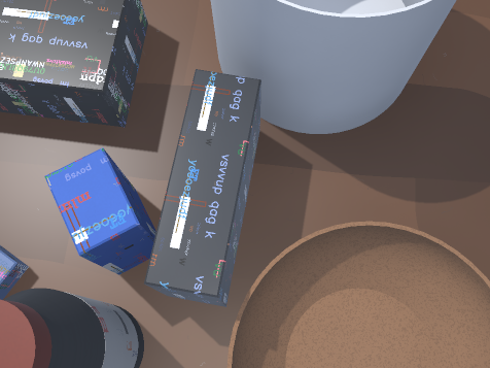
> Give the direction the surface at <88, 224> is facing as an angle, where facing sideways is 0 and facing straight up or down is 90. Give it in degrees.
90
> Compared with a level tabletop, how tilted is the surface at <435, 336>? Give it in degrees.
36
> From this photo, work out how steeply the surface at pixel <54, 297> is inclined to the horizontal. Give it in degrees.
72
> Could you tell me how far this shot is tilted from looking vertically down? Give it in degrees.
16
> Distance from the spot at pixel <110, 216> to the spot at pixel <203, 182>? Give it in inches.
1.6
